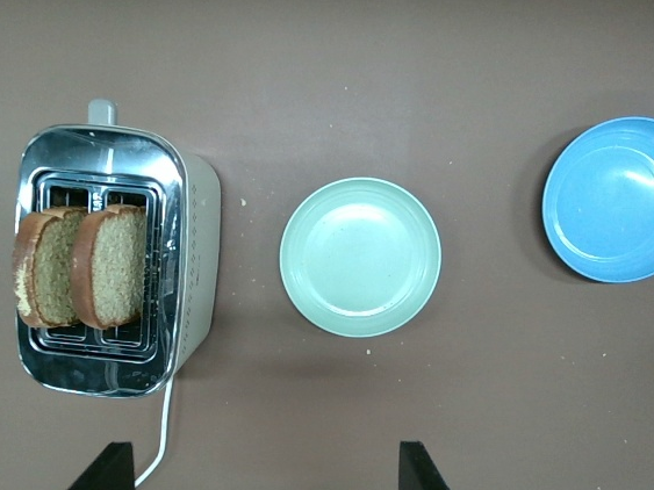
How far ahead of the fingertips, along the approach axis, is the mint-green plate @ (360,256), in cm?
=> about 41.5 cm
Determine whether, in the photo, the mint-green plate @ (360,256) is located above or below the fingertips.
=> above
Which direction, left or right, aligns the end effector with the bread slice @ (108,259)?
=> left
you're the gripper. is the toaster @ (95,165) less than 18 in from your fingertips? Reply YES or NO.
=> YES
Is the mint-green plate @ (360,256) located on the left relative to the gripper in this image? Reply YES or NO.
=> NO
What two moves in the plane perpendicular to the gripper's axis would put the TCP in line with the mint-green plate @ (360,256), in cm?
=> right: 9.1 cm, then up: 5.8 cm
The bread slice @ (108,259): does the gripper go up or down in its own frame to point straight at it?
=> up
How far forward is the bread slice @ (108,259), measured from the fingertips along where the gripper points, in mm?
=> about 218 mm
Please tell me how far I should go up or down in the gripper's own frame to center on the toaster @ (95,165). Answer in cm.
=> up: 14.2 cm
